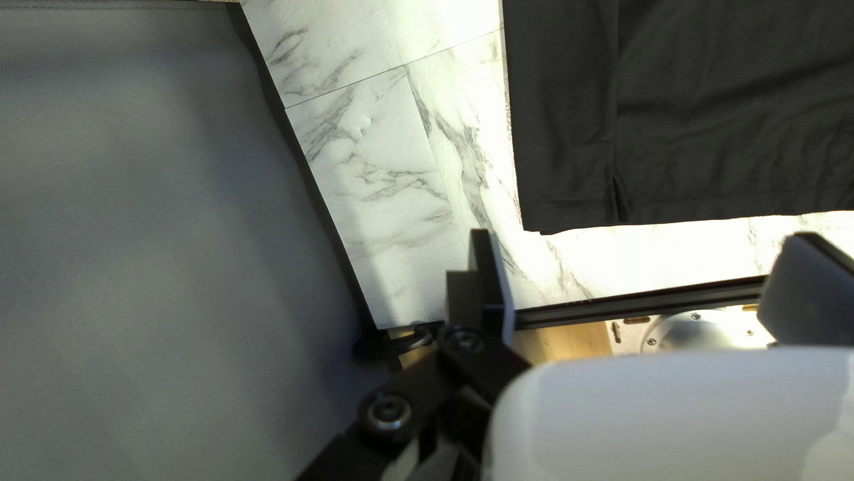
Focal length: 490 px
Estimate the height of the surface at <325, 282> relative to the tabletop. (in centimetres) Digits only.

2.4

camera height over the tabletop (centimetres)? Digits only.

51.3

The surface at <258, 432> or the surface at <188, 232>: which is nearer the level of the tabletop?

surface at <188, 232>

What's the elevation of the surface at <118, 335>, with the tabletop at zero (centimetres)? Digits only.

27.9

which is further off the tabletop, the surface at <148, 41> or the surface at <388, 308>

surface at <148, 41>

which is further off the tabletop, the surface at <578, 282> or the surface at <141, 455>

surface at <141, 455>

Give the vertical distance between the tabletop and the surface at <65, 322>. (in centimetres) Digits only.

30.5

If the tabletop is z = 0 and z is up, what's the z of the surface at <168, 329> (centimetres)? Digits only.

24.0

